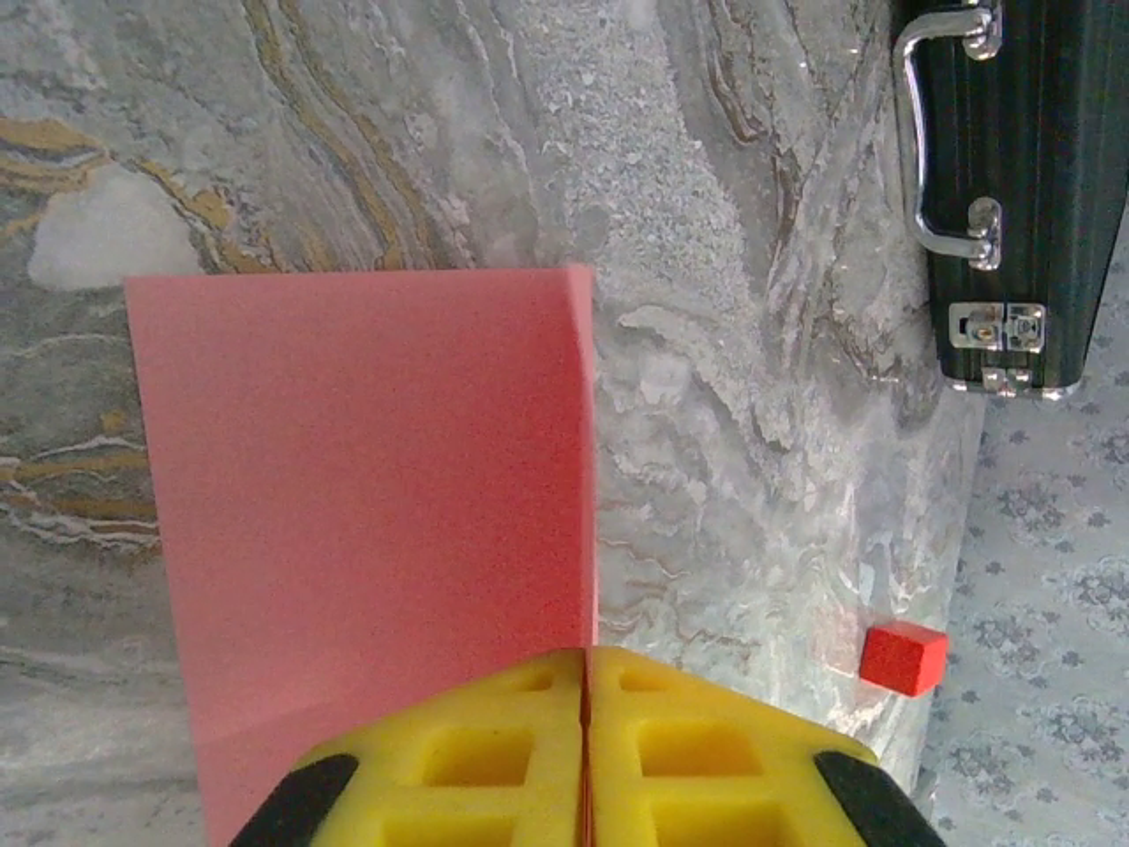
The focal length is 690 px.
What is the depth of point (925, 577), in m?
0.464
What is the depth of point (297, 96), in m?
0.106
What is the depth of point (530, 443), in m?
0.141
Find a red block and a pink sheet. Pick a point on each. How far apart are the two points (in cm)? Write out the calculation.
Red block: at (904, 653), depth ~ 36.8 cm
Pink sheet: at (371, 440), depth ~ 11.8 cm
Gap across the image ~ 24.3 cm
Depth gap = 36.8 - 11.8 = 25.0 cm
Straight-line distance = sqrt(gap across the image**2 + depth gap**2) = sqrt(24.3**2 + 25.0**2) = 34.9 cm
